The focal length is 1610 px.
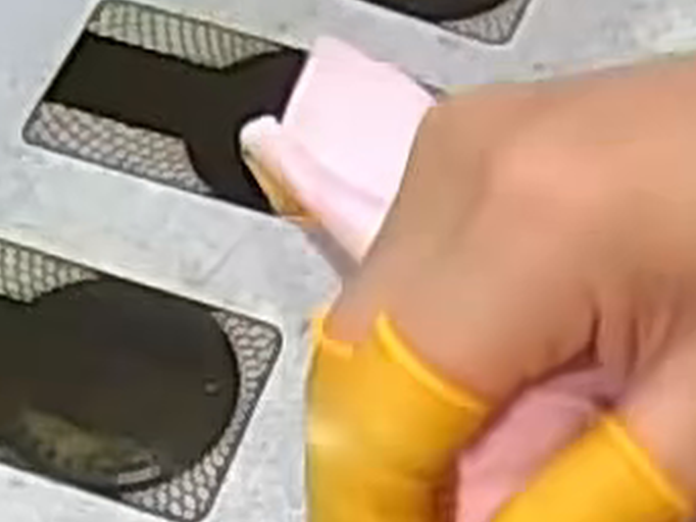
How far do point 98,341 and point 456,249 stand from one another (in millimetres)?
135

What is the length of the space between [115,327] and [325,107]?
0.075 meters

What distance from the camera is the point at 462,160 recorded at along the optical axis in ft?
0.715

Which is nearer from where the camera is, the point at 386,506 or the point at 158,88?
the point at 386,506

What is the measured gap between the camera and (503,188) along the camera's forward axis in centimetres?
20.6

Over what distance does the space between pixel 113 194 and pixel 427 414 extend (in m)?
0.160

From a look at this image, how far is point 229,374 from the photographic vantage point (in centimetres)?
32.1

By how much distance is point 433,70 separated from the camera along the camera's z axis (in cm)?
37.7

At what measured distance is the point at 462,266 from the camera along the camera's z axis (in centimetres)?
20.6

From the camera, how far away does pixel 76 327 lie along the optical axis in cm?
32.7

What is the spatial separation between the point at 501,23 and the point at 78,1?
101 mm

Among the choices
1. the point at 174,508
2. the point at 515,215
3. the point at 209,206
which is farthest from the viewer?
the point at 209,206

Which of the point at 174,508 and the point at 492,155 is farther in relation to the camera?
the point at 174,508

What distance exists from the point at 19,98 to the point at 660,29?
153mm

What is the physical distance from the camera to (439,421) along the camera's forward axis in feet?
0.679

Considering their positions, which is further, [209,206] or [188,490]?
[209,206]

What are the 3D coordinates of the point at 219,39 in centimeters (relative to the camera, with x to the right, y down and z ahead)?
(-3.0, -5.2, 37.9)

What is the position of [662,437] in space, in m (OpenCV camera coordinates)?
(0.042, 0.024, 0.215)

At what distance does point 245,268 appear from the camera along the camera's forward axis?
339mm

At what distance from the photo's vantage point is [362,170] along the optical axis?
13.83 inches

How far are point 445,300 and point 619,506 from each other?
1.53 inches

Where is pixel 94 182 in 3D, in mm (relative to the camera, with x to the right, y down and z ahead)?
(-55, -17, 353)

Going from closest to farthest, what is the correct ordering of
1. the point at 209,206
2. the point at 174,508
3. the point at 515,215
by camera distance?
the point at 515,215, the point at 174,508, the point at 209,206
